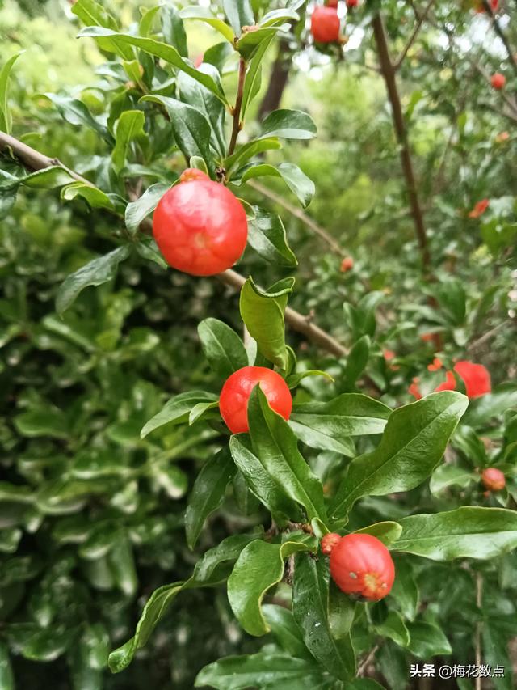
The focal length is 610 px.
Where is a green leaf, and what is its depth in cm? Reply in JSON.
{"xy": [171, 591], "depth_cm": 18.9}
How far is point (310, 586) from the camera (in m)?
0.18
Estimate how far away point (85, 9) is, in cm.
23.5
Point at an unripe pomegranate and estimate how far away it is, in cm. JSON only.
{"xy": [199, 226], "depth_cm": 17.4}
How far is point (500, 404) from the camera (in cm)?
27.6
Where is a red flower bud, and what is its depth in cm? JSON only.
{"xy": [362, 567], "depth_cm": 16.4}
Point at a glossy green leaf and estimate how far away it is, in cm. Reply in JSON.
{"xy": [158, 52], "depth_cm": 20.4}
